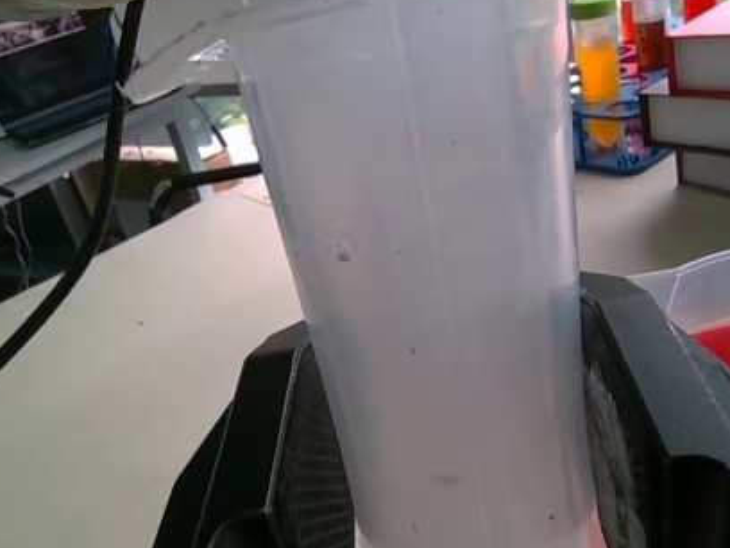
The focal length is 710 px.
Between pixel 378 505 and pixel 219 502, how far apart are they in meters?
0.03

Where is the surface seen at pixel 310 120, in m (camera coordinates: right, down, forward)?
(-0.005, -0.015, 0.072)

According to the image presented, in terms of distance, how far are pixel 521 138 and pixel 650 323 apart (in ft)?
0.08

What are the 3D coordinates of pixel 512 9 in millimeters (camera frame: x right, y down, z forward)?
(14, -25, 68)

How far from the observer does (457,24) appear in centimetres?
6.6

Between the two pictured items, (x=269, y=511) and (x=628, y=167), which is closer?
(x=269, y=511)

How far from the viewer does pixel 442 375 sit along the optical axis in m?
0.08

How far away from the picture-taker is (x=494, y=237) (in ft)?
0.24

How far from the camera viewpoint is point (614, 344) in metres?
0.07

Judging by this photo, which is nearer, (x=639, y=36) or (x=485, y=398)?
(x=485, y=398)

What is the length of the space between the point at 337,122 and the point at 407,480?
0.139 feet

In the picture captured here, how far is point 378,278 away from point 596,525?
0.144ft

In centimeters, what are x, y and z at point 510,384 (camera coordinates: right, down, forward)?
(1.6, 1.2, 7.7)

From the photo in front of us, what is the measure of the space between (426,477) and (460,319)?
0.02 meters

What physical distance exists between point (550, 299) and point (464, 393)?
14 millimetres

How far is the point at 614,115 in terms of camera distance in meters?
0.51

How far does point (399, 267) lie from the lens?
7.5 cm

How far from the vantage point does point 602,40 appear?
1.750 ft

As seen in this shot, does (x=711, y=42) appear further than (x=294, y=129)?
Yes

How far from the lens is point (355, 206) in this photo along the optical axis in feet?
0.24

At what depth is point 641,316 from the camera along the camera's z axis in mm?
76
